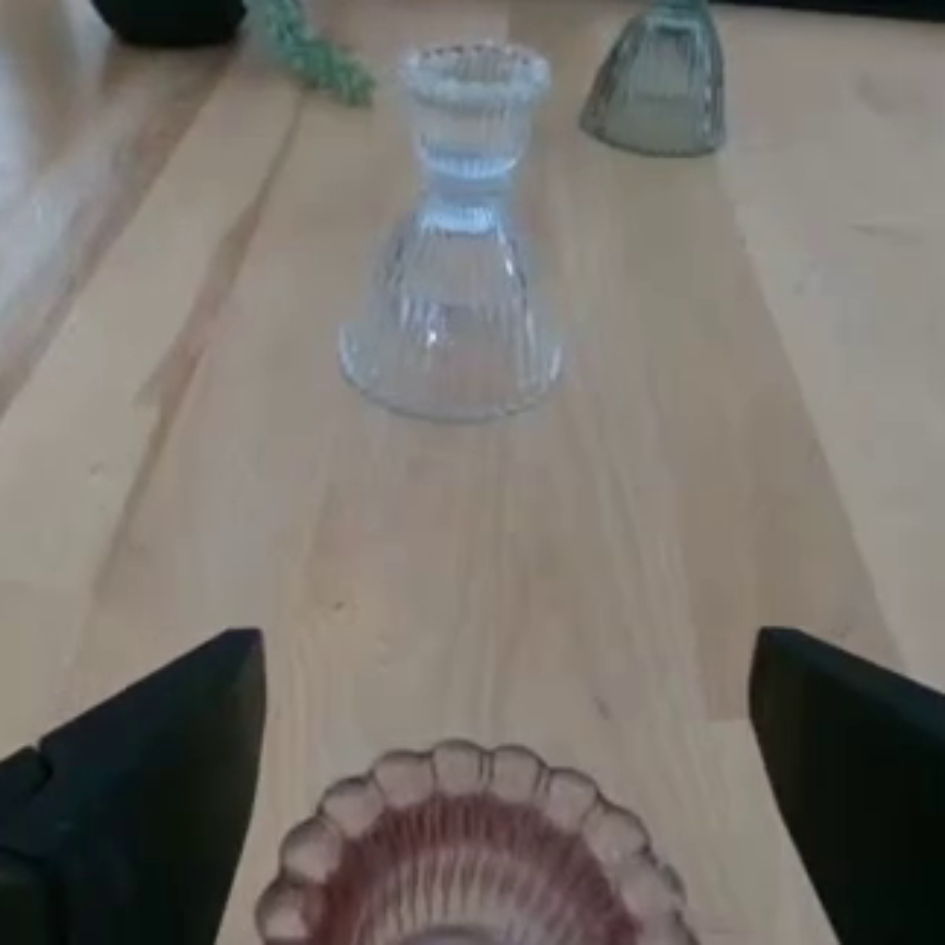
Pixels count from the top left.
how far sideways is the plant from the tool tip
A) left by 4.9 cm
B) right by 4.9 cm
A
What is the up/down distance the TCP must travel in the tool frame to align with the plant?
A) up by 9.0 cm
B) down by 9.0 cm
A
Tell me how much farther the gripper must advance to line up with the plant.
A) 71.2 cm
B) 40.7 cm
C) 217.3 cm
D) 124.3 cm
B
